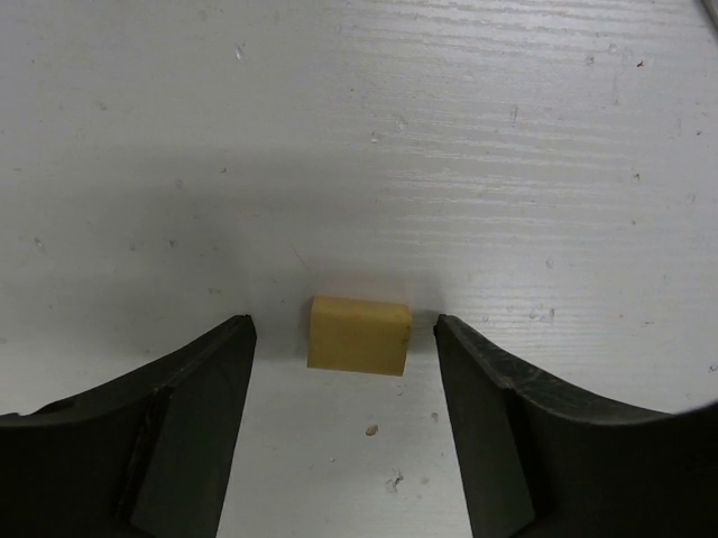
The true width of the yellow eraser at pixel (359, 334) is 33 mm.
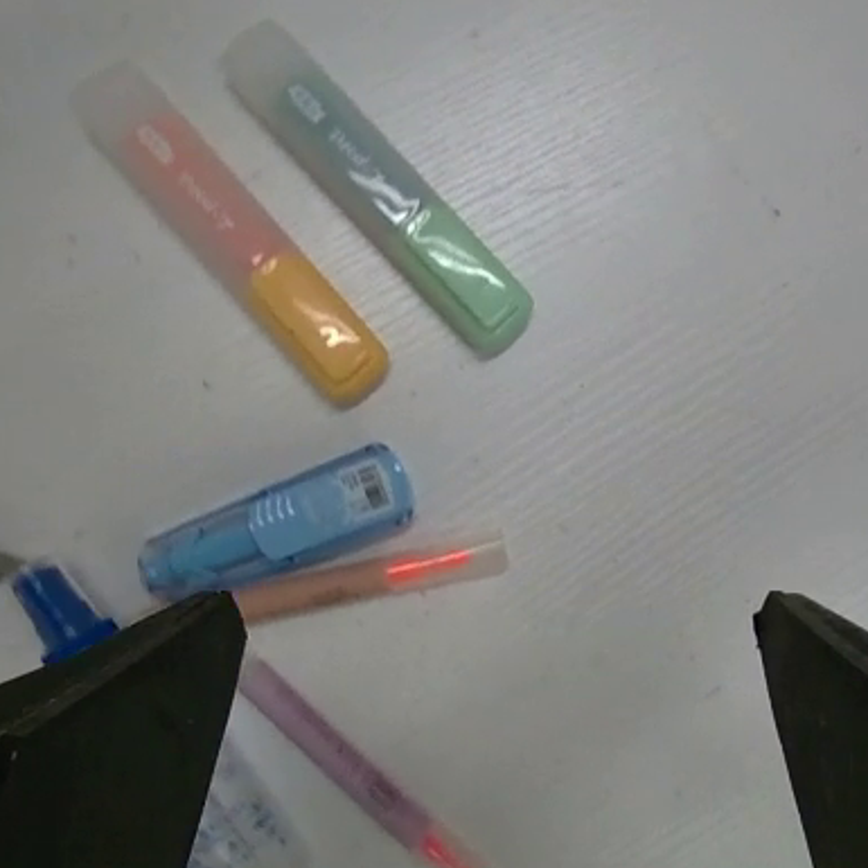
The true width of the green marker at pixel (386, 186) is 25 mm.
